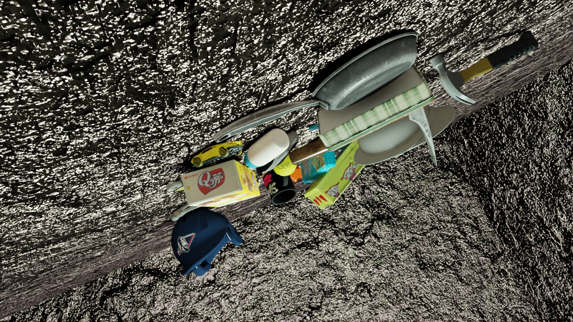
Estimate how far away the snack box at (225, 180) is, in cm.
86.5
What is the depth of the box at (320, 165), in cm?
122.6
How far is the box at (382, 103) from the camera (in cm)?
74.5
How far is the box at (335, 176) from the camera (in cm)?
124.3
